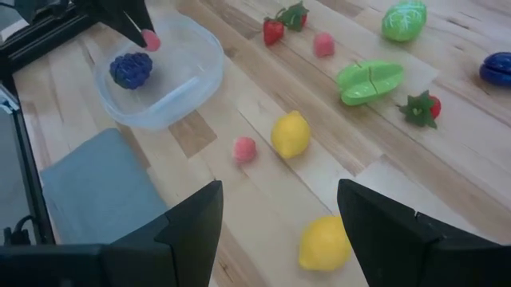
- Starting your eye at the dark blue berry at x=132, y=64 in the image and moving it to the strawberry at x=421, y=111, does your gaze move right or left? Format: JSON
- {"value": "right"}
- Viewing the camera frame through a mirror by mistake, on which side of the gripper would the green pod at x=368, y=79 seem to be, right or left? Format: JSON
- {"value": "left"}
- Suppose someone rolled the yellow lemon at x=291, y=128 directly at the strawberry at x=421, y=111. Would it head toward the right or left of the photo? Format: JSON
- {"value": "right"}
- Which of the two gets the larger horizontal pixel coordinate, the yellow lemon or the dark blue berry? Format: JSON
- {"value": "the yellow lemon"}
- To blur out the green pod for privacy, which half of the image can stay sharp, right or left? Format: JSON
- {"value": "left"}
